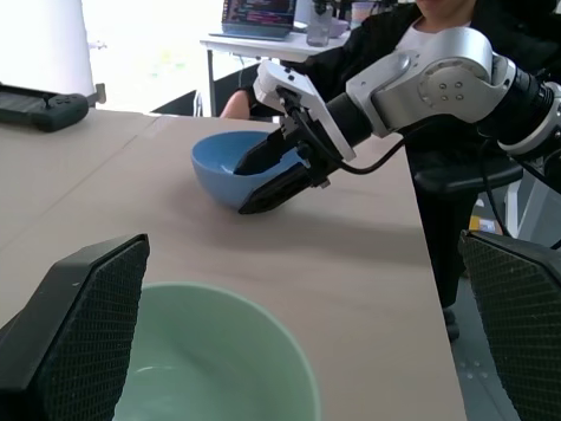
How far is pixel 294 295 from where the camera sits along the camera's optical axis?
0.370 m

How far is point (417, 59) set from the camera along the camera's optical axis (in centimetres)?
37.4

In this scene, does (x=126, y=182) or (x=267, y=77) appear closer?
(x=267, y=77)

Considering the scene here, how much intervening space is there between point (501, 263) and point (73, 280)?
0.074 meters

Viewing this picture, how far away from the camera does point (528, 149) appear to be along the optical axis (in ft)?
1.285

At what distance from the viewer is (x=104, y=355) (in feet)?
0.248

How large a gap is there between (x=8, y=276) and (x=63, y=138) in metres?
0.334

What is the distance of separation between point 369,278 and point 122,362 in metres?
0.325

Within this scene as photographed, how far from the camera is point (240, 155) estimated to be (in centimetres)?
55.4

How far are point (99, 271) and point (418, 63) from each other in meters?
0.350

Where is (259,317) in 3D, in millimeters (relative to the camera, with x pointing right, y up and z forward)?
(-11, -56, 245)

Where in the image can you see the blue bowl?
(224, 164)

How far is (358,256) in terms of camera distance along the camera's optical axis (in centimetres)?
41.8

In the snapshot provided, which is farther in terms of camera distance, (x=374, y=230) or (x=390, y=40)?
(x=390, y=40)

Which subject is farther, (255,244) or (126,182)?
(126,182)

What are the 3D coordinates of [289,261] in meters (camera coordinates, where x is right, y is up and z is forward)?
(0.008, -0.045, 0.408)

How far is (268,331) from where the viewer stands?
9.52 inches

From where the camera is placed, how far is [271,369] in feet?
0.793
